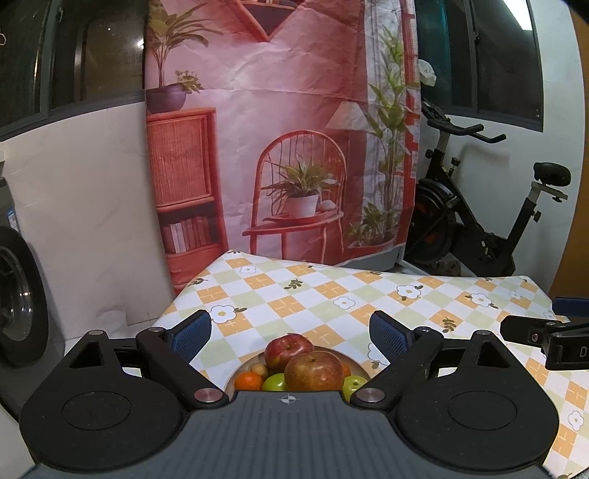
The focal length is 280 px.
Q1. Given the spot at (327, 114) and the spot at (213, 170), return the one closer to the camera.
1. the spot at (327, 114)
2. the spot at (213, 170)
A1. 2

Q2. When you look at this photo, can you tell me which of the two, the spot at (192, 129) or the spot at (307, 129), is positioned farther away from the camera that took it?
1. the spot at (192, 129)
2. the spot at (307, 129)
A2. 2

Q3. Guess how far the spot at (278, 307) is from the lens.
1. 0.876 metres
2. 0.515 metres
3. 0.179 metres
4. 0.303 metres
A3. 2

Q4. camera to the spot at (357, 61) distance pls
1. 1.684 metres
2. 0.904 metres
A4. 2

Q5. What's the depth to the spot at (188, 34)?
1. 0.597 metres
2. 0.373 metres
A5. 1

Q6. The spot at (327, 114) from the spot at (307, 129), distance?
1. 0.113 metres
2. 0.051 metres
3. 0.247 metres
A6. 1

